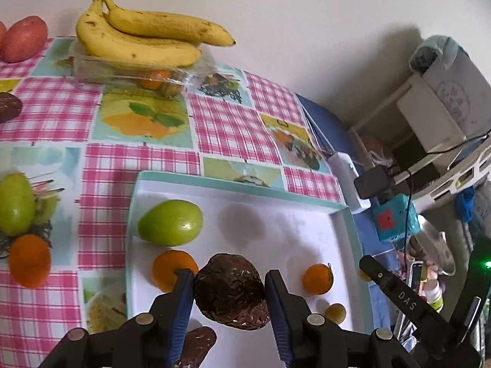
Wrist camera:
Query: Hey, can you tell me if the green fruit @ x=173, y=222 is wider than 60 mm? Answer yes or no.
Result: No.
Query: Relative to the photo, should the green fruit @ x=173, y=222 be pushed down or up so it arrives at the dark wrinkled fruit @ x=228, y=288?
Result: Down.
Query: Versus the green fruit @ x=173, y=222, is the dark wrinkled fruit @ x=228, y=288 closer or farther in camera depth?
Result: Closer.
